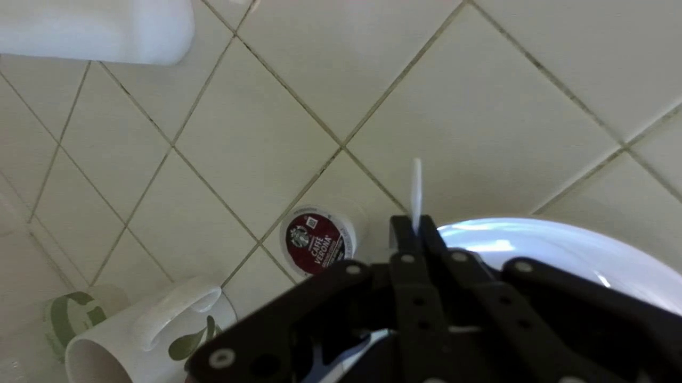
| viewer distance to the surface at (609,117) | 0.199m |
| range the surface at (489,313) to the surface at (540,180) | 0.153m |
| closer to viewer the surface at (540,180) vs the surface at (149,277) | the surface at (540,180) |
